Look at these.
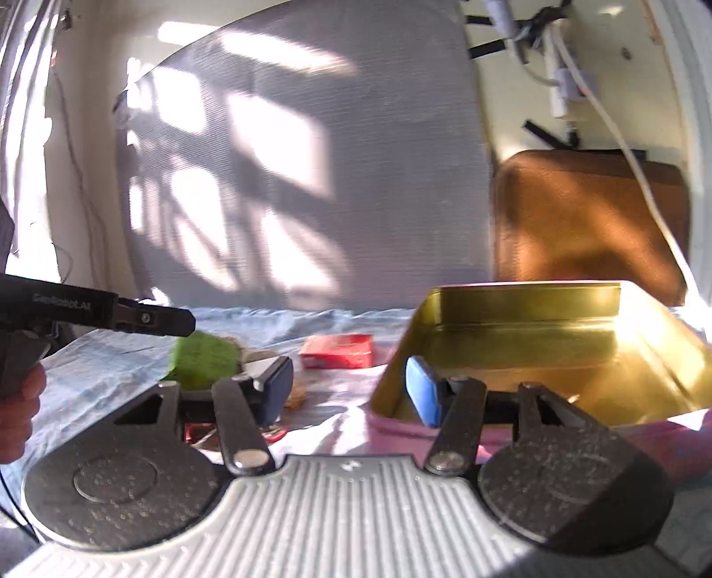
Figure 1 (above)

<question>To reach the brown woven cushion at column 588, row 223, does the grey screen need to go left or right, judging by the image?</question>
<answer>Right.</answer>
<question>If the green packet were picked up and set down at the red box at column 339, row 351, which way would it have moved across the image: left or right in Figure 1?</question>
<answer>Right.</answer>
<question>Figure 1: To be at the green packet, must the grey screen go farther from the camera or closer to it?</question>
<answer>Closer.</answer>
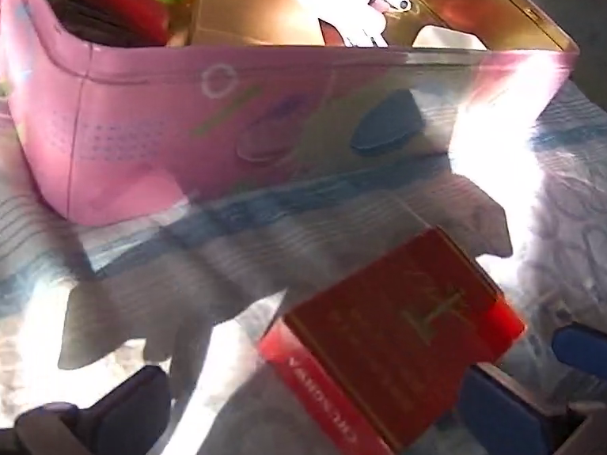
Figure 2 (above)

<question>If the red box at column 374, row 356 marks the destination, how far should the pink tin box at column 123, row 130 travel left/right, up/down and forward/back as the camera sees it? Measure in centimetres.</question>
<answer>Right: 7.6 cm, then down: 6.9 cm, then forward: 1.1 cm.</answer>
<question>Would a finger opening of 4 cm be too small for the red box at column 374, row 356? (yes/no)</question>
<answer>Yes.</answer>
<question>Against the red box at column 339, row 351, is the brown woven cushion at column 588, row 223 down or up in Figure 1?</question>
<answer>Up.</answer>
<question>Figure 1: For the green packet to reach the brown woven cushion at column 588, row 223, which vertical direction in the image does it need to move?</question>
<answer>Up.</answer>
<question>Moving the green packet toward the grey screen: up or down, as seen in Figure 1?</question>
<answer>Up.</answer>
